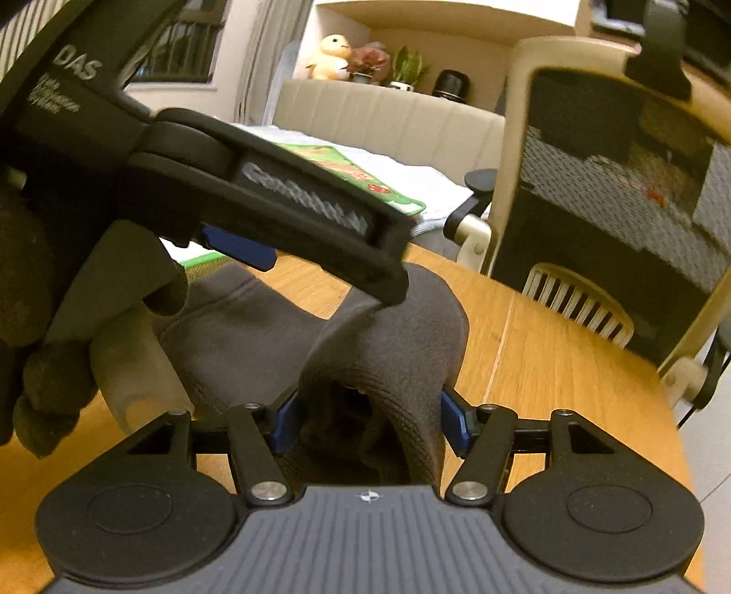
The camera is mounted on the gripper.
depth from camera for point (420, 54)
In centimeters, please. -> 160.7 cm.
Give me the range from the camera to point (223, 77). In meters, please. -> 1.983 m.
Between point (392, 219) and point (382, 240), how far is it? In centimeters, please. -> 0.6 cm.
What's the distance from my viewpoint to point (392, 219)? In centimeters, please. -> 9.0 cm.
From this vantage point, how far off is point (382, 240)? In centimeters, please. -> 9.2 cm.
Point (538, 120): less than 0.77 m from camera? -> Yes.
